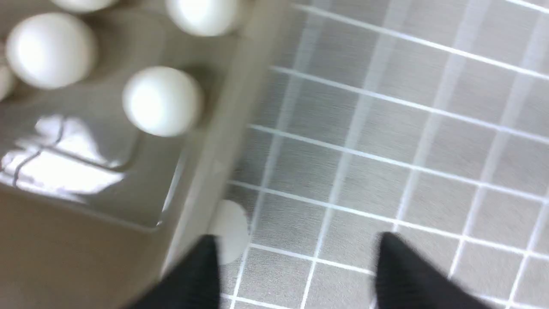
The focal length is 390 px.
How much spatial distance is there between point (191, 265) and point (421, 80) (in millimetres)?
208

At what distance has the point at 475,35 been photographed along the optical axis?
0.249 metres

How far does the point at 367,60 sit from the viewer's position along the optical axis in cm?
25.0

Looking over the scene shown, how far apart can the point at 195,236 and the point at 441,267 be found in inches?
7.23

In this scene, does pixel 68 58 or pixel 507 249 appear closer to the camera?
pixel 68 58

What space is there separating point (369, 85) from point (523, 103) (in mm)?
102

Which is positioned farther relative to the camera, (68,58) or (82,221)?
(82,221)

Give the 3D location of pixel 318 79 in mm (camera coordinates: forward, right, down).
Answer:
(251, 23, -53)

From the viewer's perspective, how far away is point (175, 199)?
0.259 meters

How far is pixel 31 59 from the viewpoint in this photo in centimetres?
21.2

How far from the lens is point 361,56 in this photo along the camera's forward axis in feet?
0.818

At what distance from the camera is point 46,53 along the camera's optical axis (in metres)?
0.210

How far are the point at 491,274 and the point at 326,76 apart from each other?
18.0cm

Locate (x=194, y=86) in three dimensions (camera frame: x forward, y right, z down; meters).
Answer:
(0.232, -0.052, -0.045)

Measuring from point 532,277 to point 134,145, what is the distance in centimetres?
28.8

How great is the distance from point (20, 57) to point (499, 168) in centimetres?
29.8

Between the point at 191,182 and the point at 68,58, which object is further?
the point at 191,182

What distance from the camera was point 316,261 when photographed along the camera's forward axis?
26.9 cm

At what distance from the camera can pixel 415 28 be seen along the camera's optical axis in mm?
247

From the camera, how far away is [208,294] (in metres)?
0.099

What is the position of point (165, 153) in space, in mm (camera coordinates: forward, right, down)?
(255, -77, -5)
